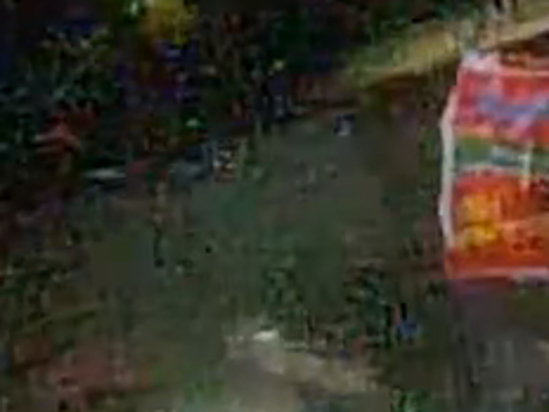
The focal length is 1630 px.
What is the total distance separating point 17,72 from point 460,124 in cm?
19.8

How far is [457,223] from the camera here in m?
0.731

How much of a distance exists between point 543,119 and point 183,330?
19.0cm

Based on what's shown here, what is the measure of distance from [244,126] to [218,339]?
0.098m

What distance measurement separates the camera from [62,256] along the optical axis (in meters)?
0.756

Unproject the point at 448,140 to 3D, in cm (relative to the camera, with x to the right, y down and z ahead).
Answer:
(7.7, -2.9, 72.3)

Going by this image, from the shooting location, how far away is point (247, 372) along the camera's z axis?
749mm

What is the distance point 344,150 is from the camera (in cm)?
73.5

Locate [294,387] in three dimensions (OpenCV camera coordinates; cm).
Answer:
(0.9, 8.3, 74.7)

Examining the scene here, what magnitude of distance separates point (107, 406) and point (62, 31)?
0.563ft

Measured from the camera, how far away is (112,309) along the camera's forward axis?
757 millimetres

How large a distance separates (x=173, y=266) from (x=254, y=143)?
0.222 feet

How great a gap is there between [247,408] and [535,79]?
0.199 meters

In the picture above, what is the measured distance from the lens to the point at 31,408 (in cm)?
76.4

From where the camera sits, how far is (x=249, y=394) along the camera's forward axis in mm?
749

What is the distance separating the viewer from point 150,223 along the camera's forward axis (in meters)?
0.751

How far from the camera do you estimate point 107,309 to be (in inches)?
29.82

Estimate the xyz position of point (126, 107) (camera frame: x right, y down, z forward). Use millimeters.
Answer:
(-66, -44, 742)
